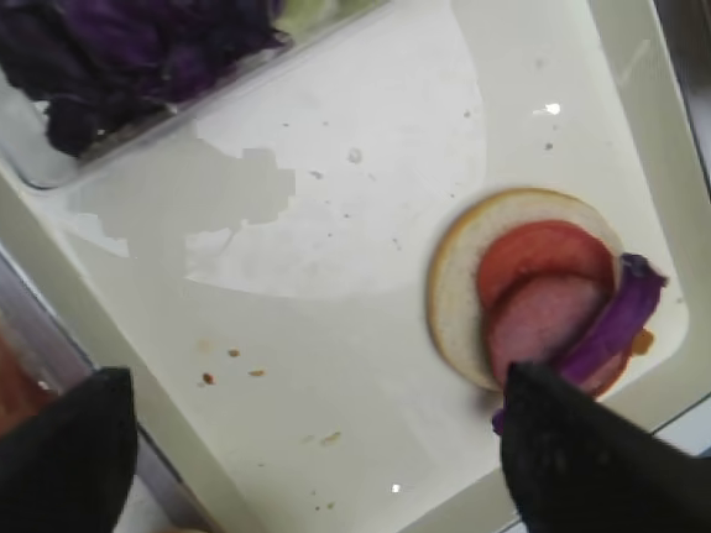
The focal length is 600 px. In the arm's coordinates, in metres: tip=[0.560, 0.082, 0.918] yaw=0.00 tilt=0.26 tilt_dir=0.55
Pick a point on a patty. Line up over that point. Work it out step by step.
Patty: at (538, 324)
Going straight down, the gripper lands at: (244, 263)
Offset right in the image ~ 0.116 m
Offset up in the image ~ -0.026 m
Image right, in the arm's axes = (cos(yaw), sin(yaw)) = (cos(0.00), sin(0.00)) = (1.000, 0.000)
Image up, in the arm's axes = (-sin(yaw), cos(yaw)) = (0.000, 1.000)
Move = offset right * image right + offset up * image up = 0.116 * (1.000, 0.000) + (-0.026) * (0.000, 1.000) = (0.116, -0.026) m
Target = tip + move = (0.560, 0.082) + (0.116, -0.026) = (0.676, 0.056) m
Length of the move = sqrt(0.116**2 + (-0.026)**2) = 0.119 m
Lined up to begin with (within 0.02 m)? 0.119 >= 0.02, so no
